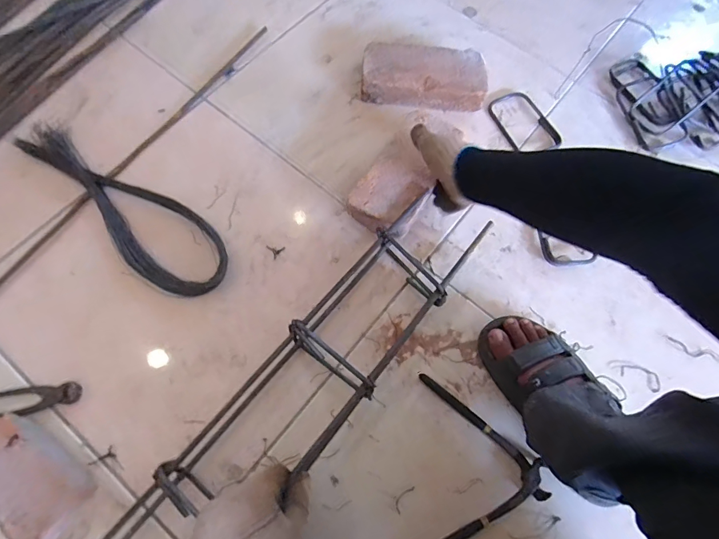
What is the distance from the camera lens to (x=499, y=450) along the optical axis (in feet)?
1.82

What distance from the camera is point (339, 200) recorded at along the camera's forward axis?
67.5cm

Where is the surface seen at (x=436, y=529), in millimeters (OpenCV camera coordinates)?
(99, 334, 519)

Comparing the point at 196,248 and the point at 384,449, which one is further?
the point at 196,248

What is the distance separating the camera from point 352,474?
0.54 m

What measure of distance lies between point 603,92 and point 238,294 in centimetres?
76.6

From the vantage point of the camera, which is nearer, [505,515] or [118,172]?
[505,515]

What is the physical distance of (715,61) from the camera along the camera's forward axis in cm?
74.8

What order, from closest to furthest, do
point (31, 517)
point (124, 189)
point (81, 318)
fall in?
point (31, 517), point (81, 318), point (124, 189)

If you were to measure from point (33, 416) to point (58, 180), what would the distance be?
37.2cm

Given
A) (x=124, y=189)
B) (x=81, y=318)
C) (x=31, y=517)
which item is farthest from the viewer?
(x=124, y=189)

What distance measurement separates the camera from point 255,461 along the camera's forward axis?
1.789 ft

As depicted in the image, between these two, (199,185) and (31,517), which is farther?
(199,185)

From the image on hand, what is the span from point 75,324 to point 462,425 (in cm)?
57.6

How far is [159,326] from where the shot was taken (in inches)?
23.18

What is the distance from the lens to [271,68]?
754mm

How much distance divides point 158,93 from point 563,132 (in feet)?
2.42

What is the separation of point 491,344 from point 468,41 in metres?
0.63

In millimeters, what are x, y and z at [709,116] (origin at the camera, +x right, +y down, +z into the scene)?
(648, -283, 749)

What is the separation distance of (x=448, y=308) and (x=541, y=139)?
1.196 ft

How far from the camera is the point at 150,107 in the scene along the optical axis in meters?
0.73

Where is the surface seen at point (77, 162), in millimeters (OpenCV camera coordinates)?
(-458, -174, 657)

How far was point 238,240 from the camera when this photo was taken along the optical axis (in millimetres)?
645
